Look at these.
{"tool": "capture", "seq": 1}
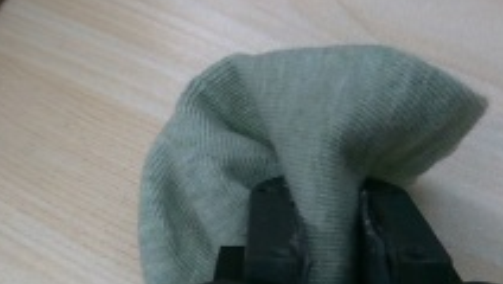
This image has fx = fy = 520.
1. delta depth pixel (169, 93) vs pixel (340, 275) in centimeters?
It's 8 centimetres deeper.
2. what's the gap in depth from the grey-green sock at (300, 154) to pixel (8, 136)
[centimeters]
8 centimetres more distance.
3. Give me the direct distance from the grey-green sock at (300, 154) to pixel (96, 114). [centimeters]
About 10 centimetres apart.
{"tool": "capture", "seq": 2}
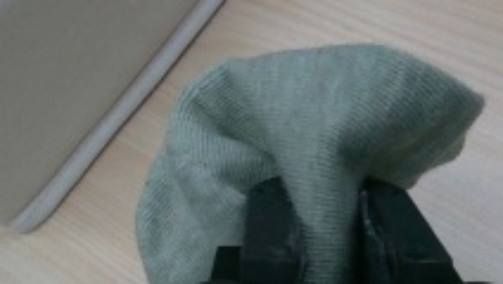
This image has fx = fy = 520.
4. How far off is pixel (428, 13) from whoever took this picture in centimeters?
26 centimetres from the camera.
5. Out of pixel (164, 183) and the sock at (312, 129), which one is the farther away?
Pixel (164, 183) is the more distant one.
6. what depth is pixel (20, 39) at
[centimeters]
It's about 20 centimetres away.
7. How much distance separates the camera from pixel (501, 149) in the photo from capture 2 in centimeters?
Its depth is about 23 centimetres.
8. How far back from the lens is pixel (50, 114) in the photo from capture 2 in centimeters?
Looks like 23 centimetres.
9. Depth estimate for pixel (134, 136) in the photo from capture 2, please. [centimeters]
Approximately 26 centimetres.
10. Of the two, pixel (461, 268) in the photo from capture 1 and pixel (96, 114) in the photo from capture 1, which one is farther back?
Pixel (96, 114) in the photo from capture 1 is the more distant one.
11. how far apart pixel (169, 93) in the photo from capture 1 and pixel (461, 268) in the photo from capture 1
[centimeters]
My estimate is 10 centimetres.
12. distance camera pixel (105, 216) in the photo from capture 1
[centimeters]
Its depth is about 16 centimetres.
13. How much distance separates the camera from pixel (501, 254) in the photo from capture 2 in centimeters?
21 centimetres or so.
